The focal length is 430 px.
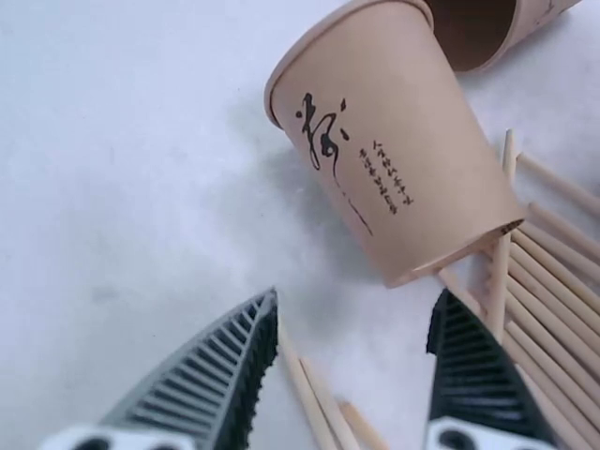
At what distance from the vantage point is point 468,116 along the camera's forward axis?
0.133m

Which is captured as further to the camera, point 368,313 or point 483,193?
point 368,313

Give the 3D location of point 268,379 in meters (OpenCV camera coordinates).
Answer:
(-0.008, 0.056, 0.151)

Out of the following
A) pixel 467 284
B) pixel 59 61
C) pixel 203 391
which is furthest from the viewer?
pixel 59 61

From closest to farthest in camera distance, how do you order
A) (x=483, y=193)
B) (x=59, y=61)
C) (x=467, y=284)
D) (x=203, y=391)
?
(x=203, y=391) < (x=483, y=193) < (x=467, y=284) < (x=59, y=61)

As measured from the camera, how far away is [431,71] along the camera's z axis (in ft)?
0.430

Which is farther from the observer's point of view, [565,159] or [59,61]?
[59,61]

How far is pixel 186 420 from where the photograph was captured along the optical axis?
0.256 feet

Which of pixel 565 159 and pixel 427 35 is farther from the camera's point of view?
pixel 565 159

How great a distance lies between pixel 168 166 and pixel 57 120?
0.218 feet

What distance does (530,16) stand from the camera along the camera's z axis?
165 mm

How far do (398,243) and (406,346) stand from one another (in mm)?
48

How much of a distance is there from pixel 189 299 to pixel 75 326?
0.046m

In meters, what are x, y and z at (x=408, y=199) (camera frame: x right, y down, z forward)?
(0.034, -0.006, 0.122)

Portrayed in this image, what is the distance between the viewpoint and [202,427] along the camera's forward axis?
0.077 m

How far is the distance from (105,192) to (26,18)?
13.3cm

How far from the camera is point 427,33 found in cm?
13.9

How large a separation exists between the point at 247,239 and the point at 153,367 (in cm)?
5.9

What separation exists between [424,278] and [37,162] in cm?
18.0

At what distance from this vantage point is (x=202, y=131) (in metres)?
0.197

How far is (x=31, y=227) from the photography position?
186 millimetres

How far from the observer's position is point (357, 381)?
0.489 ft

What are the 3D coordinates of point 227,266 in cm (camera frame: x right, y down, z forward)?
(-2.5, 1.9, 16.9)
